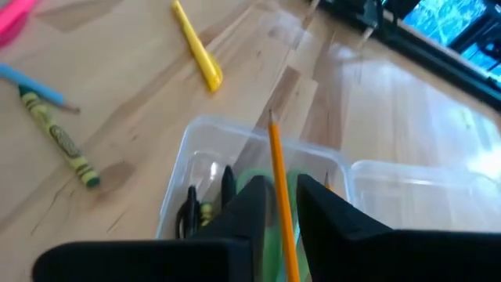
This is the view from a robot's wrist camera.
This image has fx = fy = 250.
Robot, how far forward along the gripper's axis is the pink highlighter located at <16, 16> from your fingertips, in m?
That'd be 0.130 meters.

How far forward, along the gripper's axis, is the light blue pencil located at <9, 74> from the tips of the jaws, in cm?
Close to 8.8 centimeters.

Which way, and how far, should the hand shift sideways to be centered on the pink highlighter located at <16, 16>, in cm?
It comes to 20.2 centimeters left.

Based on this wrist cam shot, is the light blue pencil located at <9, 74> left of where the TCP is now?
yes

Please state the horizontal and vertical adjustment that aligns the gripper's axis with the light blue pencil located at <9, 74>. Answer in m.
The gripper should go 0.185 meters left and 0.039 meters up.

